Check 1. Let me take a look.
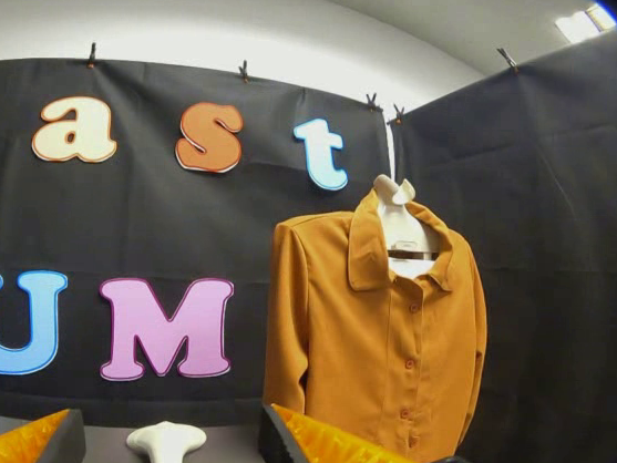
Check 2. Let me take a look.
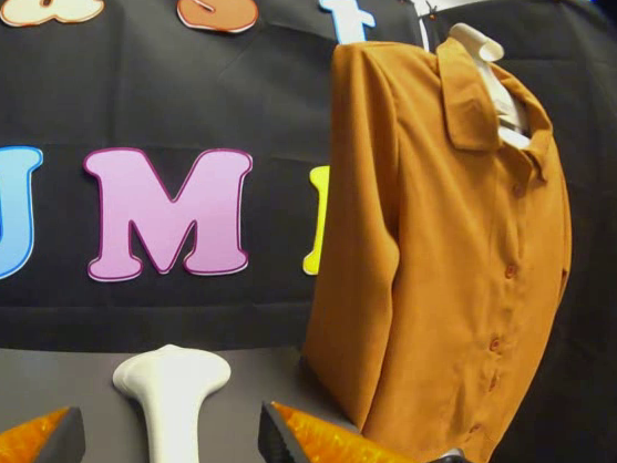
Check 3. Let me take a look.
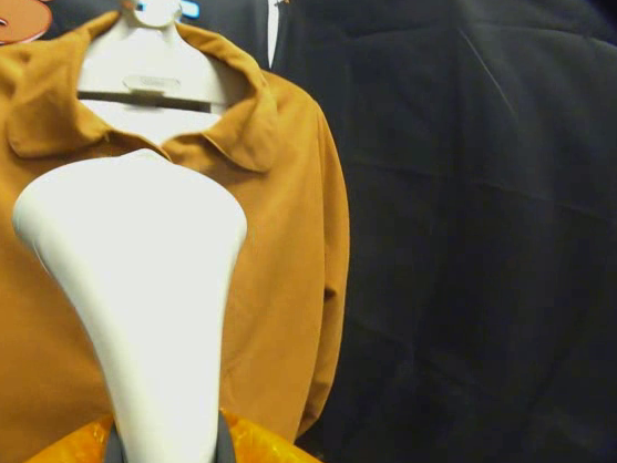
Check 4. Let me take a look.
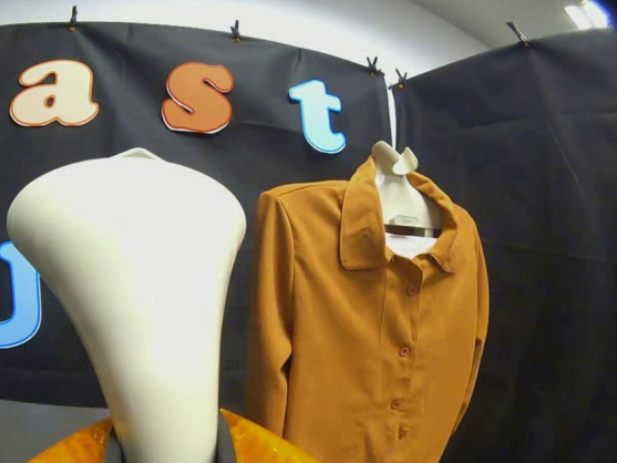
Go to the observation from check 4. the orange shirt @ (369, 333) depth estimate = 44 centimeters
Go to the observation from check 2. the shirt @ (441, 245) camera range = 31 centimeters
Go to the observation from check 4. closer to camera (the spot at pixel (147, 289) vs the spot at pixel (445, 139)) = the spot at pixel (147, 289)
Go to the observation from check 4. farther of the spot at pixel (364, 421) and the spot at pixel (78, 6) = the spot at pixel (78, 6)
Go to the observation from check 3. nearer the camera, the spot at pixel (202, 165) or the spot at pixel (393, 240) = the spot at pixel (202, 165)
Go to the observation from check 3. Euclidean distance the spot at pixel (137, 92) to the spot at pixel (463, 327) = 69 centimeters
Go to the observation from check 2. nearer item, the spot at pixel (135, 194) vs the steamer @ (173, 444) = the steamer @ (173, 444)
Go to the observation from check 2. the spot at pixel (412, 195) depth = 30 centimeters
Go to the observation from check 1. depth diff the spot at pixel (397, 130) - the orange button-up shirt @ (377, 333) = 104 centimeters
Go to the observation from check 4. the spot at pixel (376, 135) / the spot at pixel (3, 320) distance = 136 centimeters
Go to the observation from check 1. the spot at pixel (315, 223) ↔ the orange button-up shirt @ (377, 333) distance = 20 centimeters
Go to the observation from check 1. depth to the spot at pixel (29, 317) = 66 centimeters
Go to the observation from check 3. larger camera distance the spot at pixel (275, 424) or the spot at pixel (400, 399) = the spot at pixel (400, 399)
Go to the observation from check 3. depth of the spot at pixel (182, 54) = 28 centimeters
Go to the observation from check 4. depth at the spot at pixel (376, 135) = 131 centimeters
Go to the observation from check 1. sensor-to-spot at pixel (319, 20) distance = 152 centimeters
